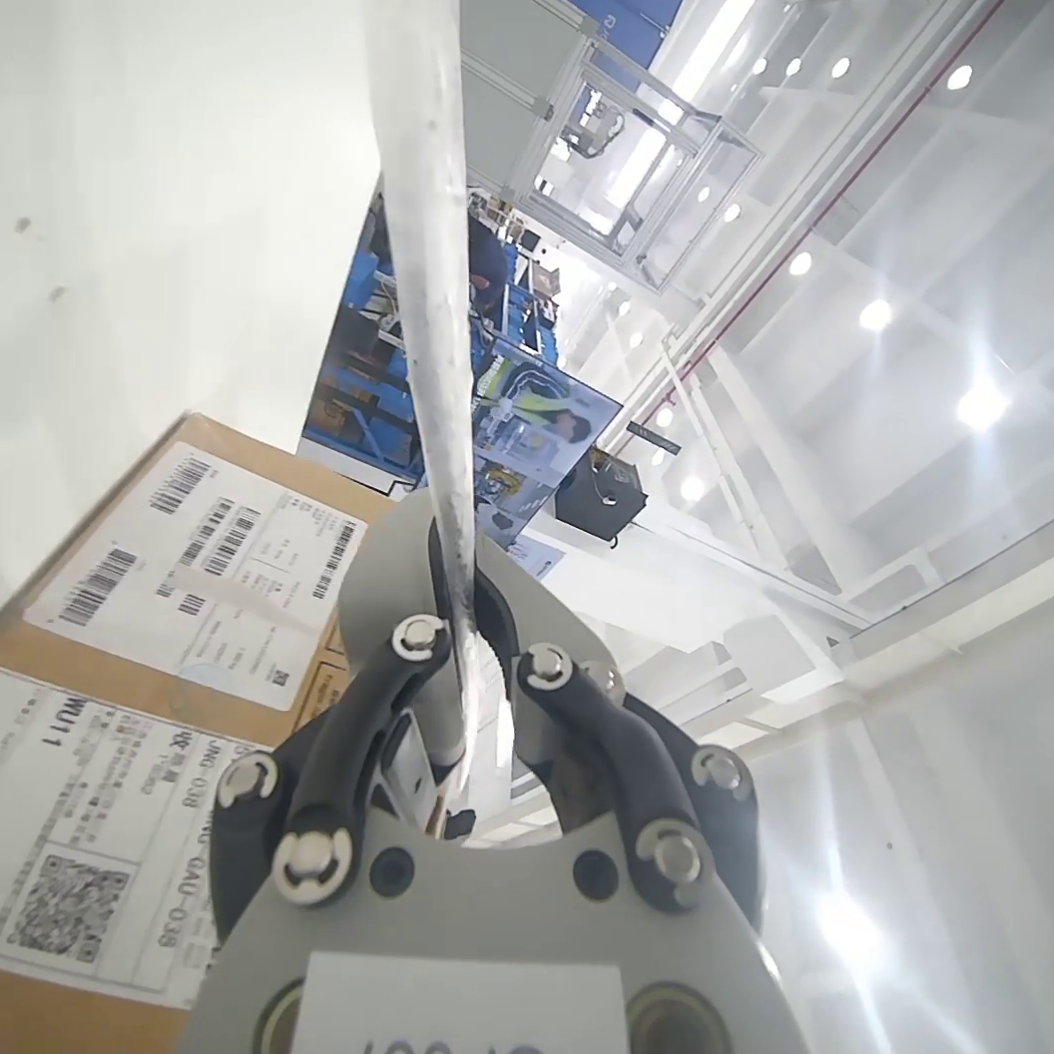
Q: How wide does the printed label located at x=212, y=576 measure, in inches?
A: 4 inches
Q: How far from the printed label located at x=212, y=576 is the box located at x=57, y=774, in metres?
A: 0.08 metres
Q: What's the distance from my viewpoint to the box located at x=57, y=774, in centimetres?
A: 14 centimetres
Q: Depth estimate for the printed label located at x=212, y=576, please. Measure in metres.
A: 0.19 metres
